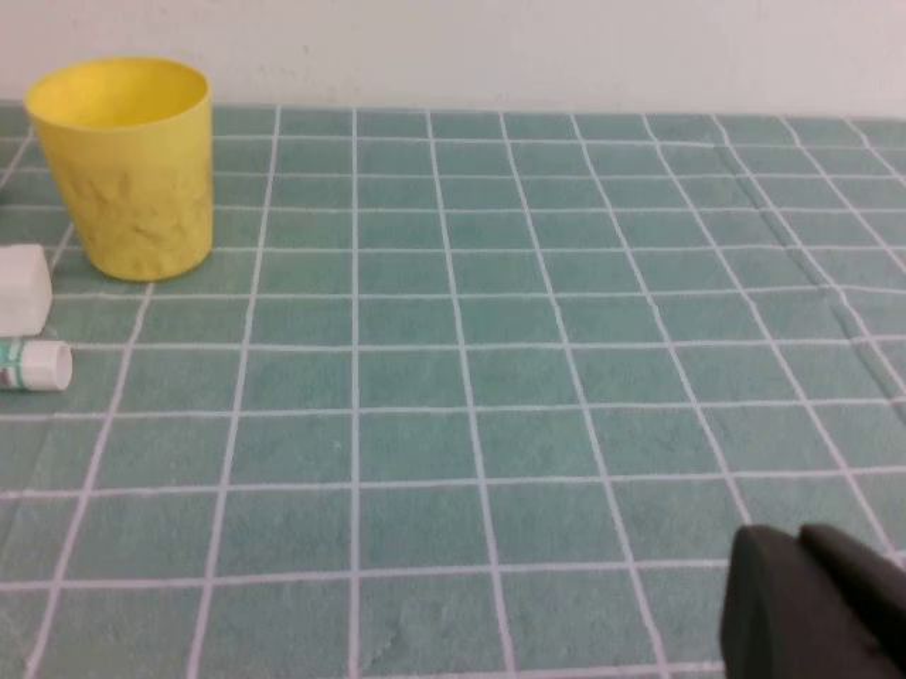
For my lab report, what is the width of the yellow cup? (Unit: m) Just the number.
0.070
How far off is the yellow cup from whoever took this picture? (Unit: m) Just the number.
0.369
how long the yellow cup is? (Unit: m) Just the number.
0.107
